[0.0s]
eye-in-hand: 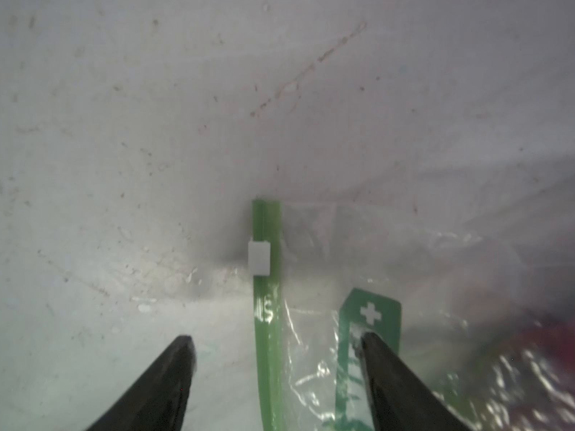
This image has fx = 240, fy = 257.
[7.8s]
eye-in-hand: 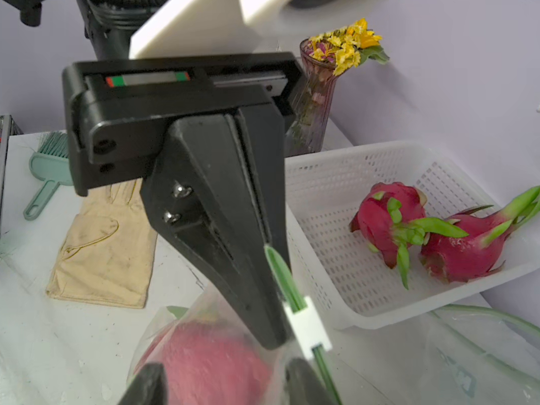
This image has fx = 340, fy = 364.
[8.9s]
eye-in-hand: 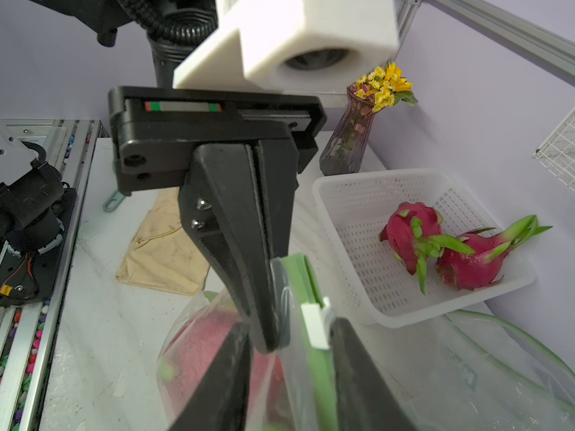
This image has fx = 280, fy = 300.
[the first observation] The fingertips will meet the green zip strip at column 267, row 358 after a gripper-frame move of 0 centimetres to the left, 4 centimetres down and 2 centimetres forward.
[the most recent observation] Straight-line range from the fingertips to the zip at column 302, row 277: 2 centimetres.
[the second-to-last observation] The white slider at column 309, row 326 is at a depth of 10 centimetres.
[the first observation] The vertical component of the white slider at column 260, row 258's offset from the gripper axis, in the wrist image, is 2 centimetres up.
